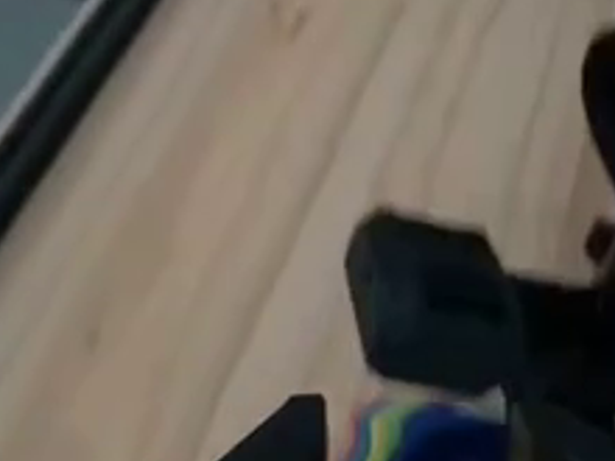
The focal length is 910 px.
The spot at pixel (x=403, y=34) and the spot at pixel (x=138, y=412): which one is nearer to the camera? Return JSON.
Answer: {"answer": "spot at pixel (x=138, y=412)"}
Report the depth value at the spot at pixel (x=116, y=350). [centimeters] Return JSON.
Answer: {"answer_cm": 39.2}
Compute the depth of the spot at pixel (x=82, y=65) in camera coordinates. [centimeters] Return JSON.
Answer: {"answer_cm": 48.3}
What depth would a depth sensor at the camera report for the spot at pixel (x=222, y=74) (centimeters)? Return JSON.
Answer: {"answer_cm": 49.3}
